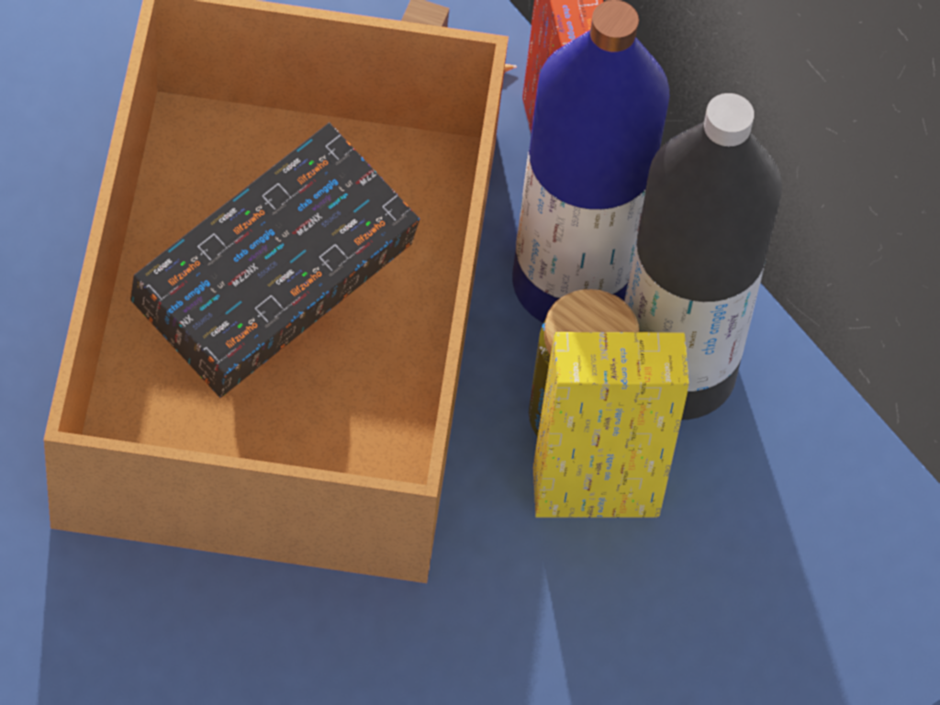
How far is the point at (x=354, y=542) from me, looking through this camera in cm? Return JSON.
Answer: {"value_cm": 240}
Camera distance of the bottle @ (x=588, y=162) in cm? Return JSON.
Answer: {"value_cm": 237}
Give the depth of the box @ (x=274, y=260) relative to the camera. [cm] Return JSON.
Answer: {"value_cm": 241}
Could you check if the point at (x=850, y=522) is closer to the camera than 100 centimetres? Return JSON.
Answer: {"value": false}
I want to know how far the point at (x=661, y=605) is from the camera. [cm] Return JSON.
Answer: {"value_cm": 243}
